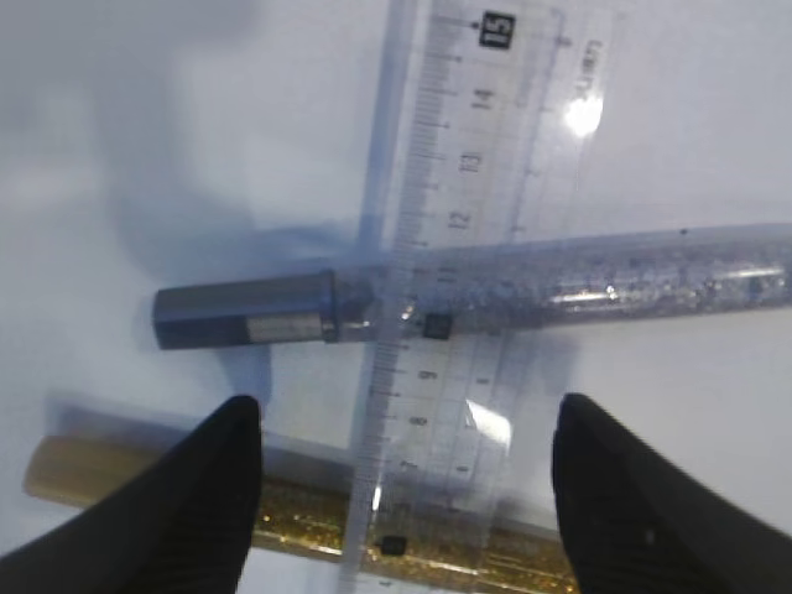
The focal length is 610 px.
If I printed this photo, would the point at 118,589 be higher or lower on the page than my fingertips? lower
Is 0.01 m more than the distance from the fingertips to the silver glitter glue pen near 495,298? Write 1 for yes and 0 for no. 0
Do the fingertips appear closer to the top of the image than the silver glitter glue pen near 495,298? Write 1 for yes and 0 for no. 0
